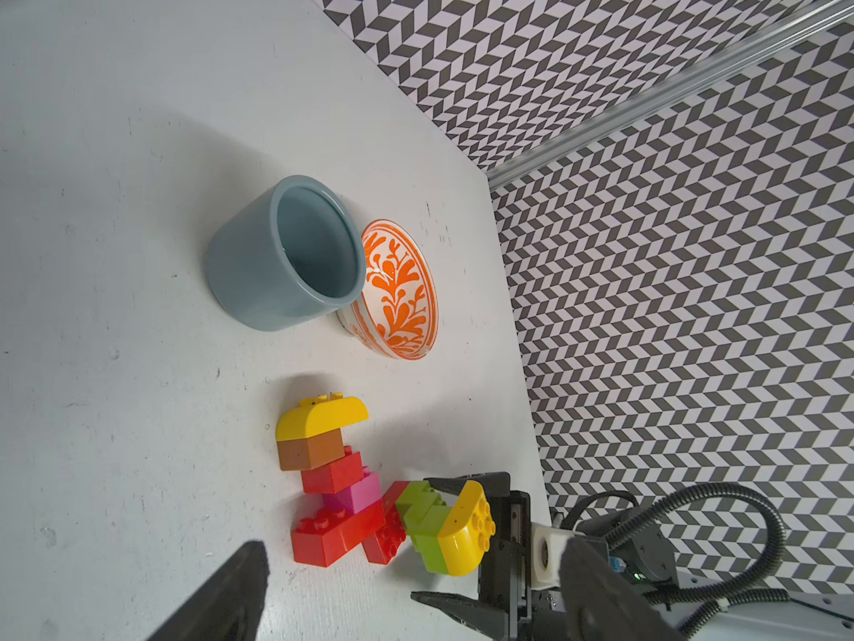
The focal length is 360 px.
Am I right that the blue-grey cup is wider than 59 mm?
Yes.

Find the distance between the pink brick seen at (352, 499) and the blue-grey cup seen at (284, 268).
161 mm.

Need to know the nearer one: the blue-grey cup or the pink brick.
The blue-grey cup.

